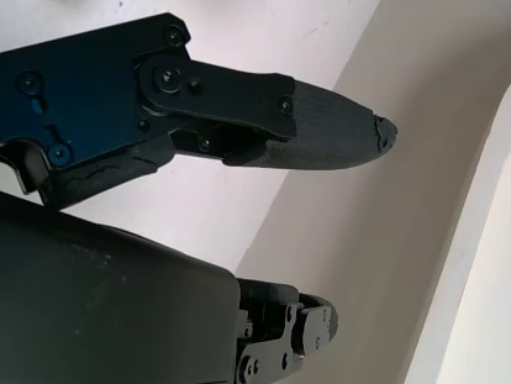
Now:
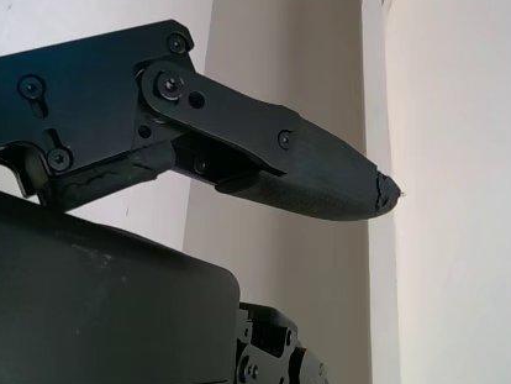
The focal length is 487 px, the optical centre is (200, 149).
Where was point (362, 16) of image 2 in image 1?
[484, 152]
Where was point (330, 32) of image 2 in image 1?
[441, 149]
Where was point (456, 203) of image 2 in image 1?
out of view
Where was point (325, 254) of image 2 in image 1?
[355, 375]
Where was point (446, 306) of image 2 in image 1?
out of view
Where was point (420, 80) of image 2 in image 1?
out of view
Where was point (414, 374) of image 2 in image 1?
out of view
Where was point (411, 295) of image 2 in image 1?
out of view
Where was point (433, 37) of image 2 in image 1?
out of view
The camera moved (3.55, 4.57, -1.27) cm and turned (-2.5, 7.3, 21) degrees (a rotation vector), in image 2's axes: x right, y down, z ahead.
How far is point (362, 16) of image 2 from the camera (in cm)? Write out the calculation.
Same point in image 1: (484, 152)
Lens distortion: small
Without the rotation = (484, 152) rotated by (2.5, -7.3, -21) degrees = (388, 46)
Shift in y = 46 - 16 = 30 px
Pixels from centre = 46 - 149 = -103 px
Depth = (focal length × move down - pixels from centre × move ahead) / shift = (487 × 4.57 - (-103) × (-1.27)) / 30 = (2225.59 - 130.81) / 30 = 2094.78 / 30 = 69.8 cm
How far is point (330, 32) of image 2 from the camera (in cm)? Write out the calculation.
Same point in image 1: (441, 149)
Lens distortion: small
Without the rotation = (441, 149) rotated by (2.5, -7.3, -21) degrees = (351, 57)
Shift in y = 57 - 32 = 25 px
Pixels from centre = 57 - 149 = -92 px
Depth = (focal length × move down - pixels from centre × move ahead) / shift = (487 × 4.57 - (-92) × (-1.27)) / 25 = (2225.59 - 116.84) / 25 = 2108.75 / 25 = 84.3 cm
